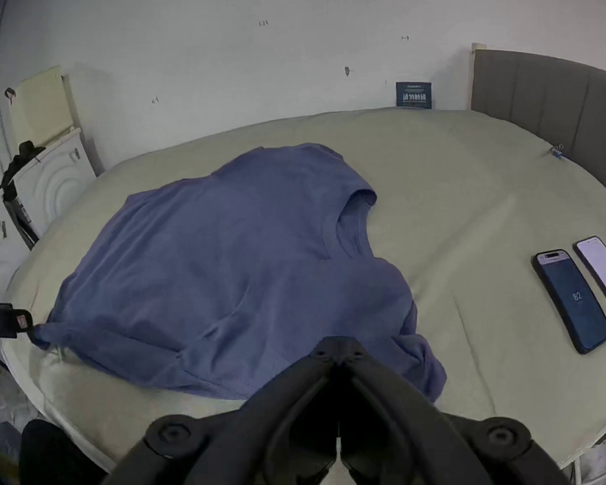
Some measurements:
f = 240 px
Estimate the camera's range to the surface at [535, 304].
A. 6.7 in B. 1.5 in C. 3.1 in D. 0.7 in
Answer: A
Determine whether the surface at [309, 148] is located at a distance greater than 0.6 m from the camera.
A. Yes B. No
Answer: B
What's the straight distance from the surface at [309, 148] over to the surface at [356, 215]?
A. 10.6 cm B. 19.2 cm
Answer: B
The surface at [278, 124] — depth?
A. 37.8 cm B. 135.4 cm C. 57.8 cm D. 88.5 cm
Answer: D
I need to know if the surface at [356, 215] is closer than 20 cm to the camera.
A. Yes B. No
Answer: B
